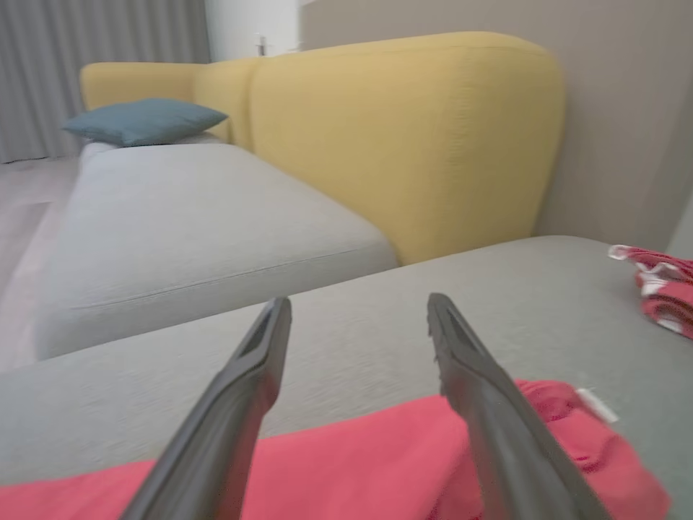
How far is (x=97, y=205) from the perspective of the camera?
71.4 centimetres

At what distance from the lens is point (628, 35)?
0.576 meters

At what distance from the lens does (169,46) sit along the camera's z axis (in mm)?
3004

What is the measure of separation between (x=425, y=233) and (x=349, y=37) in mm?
1000

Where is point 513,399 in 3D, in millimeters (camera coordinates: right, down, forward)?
(33, 27, 66)

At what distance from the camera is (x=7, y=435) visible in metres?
0.225

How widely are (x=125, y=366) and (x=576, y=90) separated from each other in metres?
0.837

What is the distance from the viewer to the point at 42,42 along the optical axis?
8.533ft

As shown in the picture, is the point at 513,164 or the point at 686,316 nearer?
the point at 686,316

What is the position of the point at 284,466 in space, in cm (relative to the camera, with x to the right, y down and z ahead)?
(-2.9, 9.7, 16.1)

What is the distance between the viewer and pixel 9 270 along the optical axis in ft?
3.900

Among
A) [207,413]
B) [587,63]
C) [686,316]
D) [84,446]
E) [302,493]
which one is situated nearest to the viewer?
[207,413]

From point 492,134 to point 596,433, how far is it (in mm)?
525

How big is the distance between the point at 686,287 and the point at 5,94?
12.668ft

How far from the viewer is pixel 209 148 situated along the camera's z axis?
4.219 feet

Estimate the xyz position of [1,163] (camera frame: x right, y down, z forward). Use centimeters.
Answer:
(-262.0, -73.6, 267.1)

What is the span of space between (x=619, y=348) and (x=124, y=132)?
1.567m

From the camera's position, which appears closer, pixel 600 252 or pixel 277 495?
pixel 277 495

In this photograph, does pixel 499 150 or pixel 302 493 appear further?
pixel 499 150

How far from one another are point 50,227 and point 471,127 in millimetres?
1793

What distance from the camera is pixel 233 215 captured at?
2.099ft

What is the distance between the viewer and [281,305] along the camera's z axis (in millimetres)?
98

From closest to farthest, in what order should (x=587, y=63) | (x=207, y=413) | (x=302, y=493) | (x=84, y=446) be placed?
(x=207, y=413)
(x=302, y=493)
(x=84, y=446)
(x=587, y=63)
